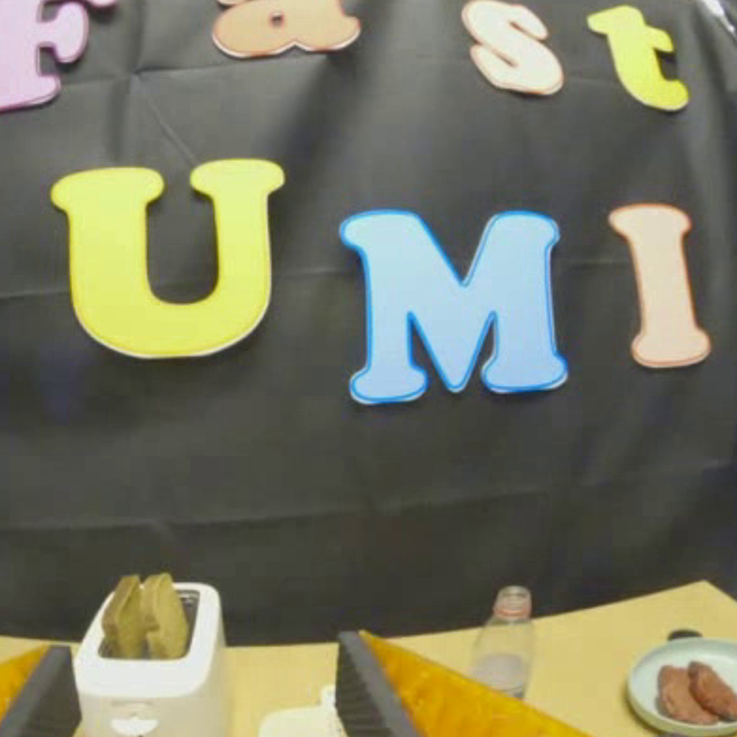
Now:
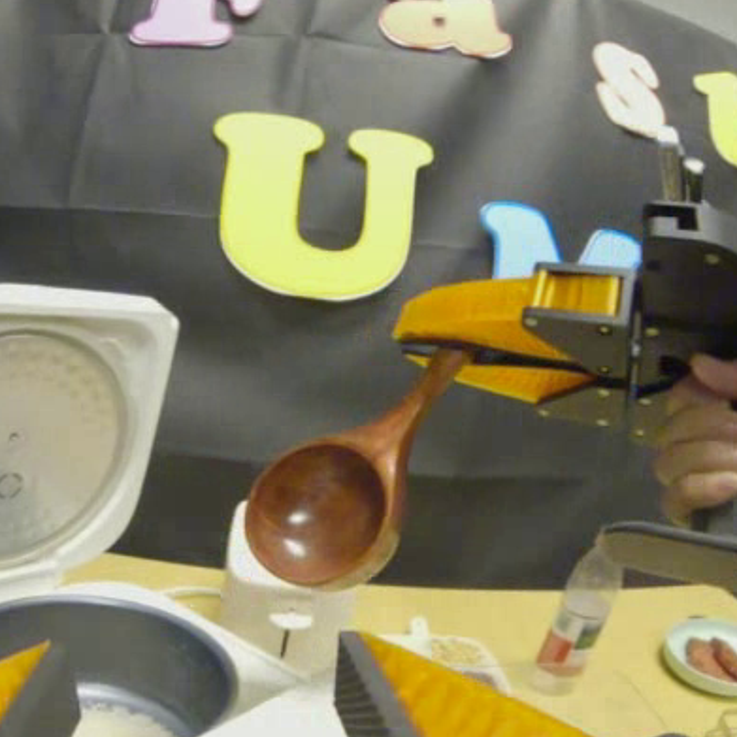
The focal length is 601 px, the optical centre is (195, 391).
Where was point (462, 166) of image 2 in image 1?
[323, 179]
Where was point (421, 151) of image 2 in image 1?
[270, 175]
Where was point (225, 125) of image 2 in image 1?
[61, 189]
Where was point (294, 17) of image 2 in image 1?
[123, 52]
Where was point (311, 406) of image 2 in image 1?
[211, 461]
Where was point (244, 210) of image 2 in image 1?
[92, 277]
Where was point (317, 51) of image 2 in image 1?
[149, 86]
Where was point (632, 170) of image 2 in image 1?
[527, 140]
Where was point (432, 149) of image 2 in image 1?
[282, 169]
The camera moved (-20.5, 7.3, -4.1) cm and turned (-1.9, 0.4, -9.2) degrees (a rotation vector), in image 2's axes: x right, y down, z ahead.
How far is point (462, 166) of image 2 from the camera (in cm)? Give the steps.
Match in image 1: (323, 179)
Lens distortion: too large to triangulate
Depth by eye: about 88.7 cm
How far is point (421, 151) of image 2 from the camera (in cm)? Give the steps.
Match in image 1: (270, 175)
Lens distortion: too large to triangulate
Depth by eye: about 88.3 cm
